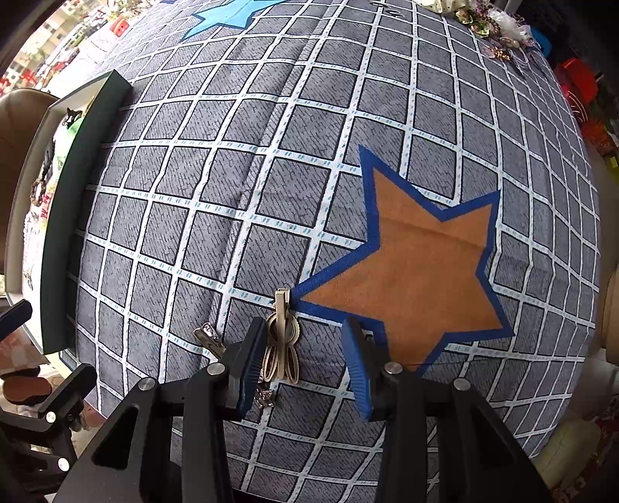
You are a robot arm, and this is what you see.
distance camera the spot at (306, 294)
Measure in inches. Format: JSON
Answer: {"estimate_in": 5.1}
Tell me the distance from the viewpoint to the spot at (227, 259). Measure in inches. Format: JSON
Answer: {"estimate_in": 5.2}
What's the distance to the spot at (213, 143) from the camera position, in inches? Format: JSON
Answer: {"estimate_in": 5.3}
